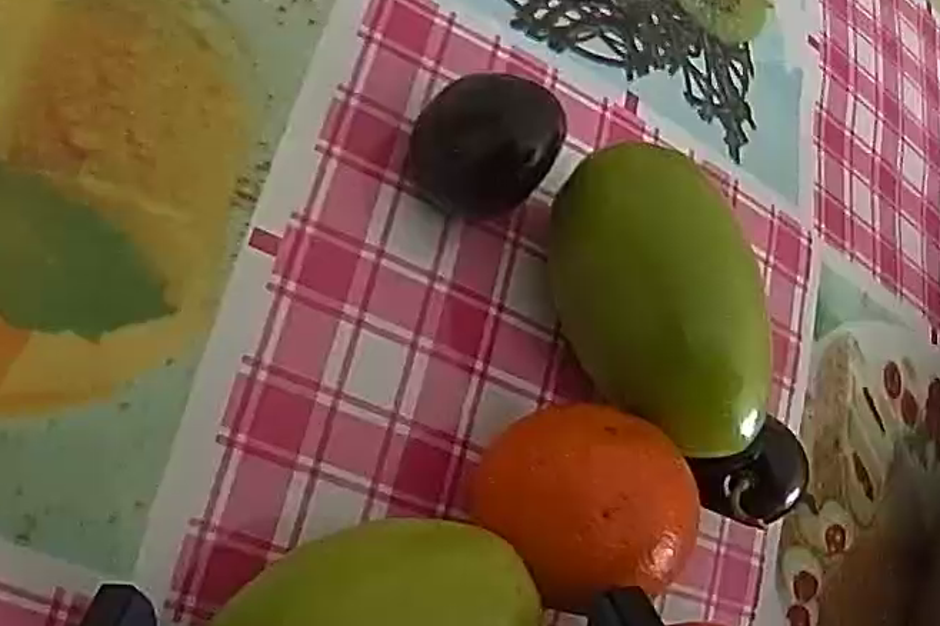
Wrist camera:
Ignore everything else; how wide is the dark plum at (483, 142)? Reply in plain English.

In reality, the dark plum at (483, 142) is 0.023m wide.

